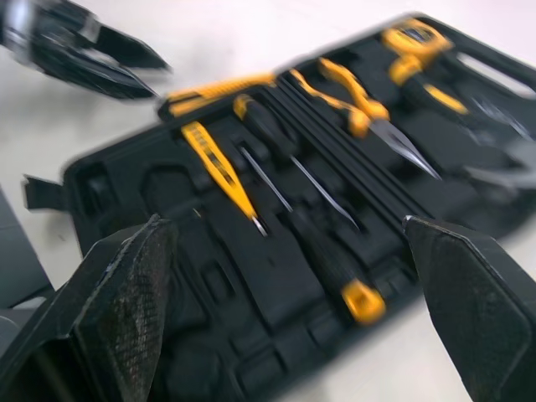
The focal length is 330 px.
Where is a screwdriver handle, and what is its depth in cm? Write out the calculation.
Location: (339, 272)
Edges: (294, 209), (374, 321)
Size in the image = √((374 - 294)² + (321 - 209)²) = 138 px
Real size ≈ 8.6 cm
Distance from the camera = focal length × real size / size in the image = 330 × 8.6 / 138 = 20.6 cm
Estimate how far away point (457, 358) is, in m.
0.072
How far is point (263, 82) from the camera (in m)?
0.302
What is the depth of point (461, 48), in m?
0.304
